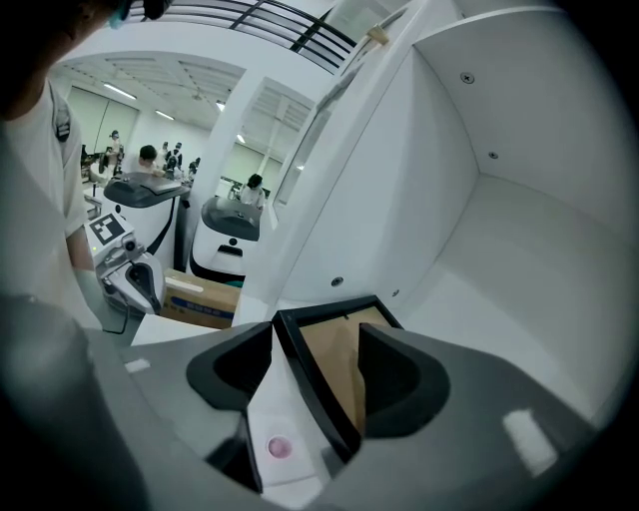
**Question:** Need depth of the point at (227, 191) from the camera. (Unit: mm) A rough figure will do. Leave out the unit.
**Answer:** 4583

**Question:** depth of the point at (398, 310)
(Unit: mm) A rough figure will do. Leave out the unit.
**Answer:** 277

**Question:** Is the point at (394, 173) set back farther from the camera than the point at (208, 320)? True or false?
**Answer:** false

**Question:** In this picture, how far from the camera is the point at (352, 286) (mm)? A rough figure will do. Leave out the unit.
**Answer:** 186

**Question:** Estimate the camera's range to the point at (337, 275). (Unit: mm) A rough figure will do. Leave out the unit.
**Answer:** 166

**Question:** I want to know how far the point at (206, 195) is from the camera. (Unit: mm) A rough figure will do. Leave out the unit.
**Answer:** 1371

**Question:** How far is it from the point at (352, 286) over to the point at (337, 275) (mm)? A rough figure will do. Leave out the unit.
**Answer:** 34

